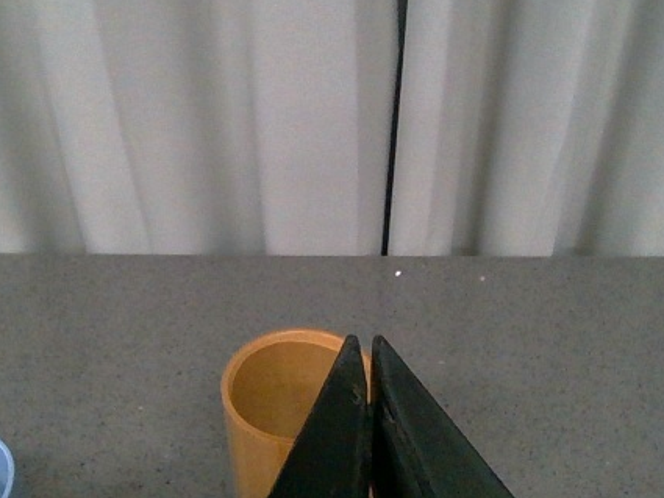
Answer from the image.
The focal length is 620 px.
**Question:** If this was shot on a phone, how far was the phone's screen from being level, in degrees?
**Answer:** approximately 57 deg

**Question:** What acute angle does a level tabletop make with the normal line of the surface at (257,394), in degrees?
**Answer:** approximately 7 deg

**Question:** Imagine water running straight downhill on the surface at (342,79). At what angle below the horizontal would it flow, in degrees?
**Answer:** approximately 87 deg

